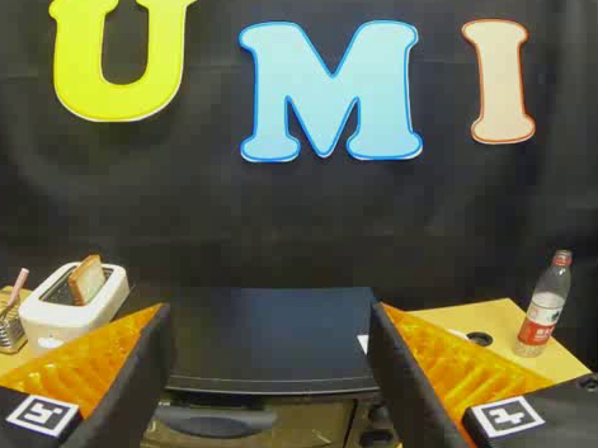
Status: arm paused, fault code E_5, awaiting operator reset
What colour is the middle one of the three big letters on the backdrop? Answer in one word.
Blue

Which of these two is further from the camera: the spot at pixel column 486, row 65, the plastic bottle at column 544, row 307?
The spot at pixel column 486, row 65.

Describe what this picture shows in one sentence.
A two-fingered gripper with orange pads reaches toward a black oven, with a white toaster holding bread on the left, a bottle on the right, and large letters on a black backdrop.

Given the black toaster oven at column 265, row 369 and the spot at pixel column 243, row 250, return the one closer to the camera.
The black toaster oven at column 265, row 369.

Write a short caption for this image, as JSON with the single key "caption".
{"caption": "A gripper facing a black oven between a toaster and a bottle"}

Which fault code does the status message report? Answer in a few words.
Fault code E_5

